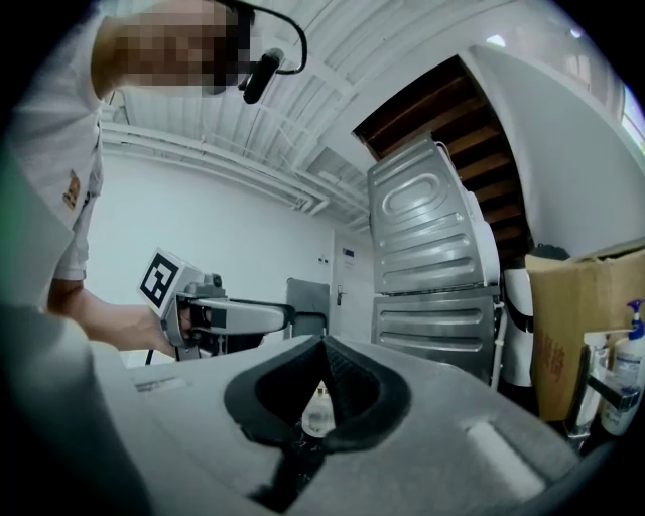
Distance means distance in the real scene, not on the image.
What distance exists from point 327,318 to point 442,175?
2.004 metres

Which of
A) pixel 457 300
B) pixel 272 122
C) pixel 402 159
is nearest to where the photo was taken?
pixel 457 300

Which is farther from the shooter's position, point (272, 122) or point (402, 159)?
point (272, 122)

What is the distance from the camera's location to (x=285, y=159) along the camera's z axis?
179.6 cm

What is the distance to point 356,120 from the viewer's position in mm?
1105

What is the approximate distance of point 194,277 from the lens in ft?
0.535

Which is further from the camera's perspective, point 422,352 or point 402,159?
point 402,159

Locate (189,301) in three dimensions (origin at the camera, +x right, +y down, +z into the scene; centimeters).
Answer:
(-14.0, 4.6, 12.6)

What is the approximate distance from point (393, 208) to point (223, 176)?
227.5 centimetres

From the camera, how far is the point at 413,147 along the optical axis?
664 millimetres

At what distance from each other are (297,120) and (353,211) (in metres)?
1.778

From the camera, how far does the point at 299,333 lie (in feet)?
5.799

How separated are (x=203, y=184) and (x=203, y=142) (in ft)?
2.025

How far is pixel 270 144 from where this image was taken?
160.0cm

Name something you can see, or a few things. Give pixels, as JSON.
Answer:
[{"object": "bottle", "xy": [316, 413]}]

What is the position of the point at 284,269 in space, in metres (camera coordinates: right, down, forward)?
(-0.528, 0.162, 2.043)

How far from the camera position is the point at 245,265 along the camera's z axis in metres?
1.760

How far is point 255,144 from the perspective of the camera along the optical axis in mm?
1584
